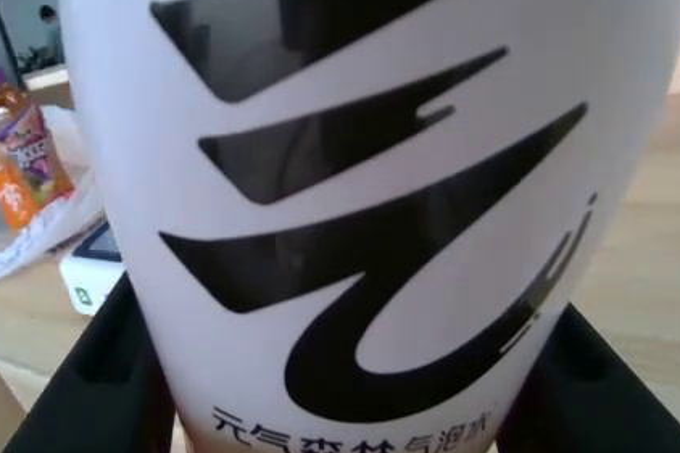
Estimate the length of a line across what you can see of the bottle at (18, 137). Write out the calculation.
True size ≈ 5.5 cm
Opposite edges: (0, 145), (46, 125)
Apparent size = √((46 − 0)² + (145 − 125)²) = 50 px
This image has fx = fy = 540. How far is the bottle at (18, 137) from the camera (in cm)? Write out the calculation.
Distance from the camera = focal length × true size / apparent size = 540 × 5.5 / 50 = 59.4 cm
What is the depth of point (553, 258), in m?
0.062
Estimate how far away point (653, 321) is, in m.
0.264
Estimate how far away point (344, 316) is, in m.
0.061
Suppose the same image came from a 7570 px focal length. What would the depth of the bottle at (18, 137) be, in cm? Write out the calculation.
Distance from the camera = focal length × true size / apparent size = 7570 × 5.5 / 50 = 832.7 cm
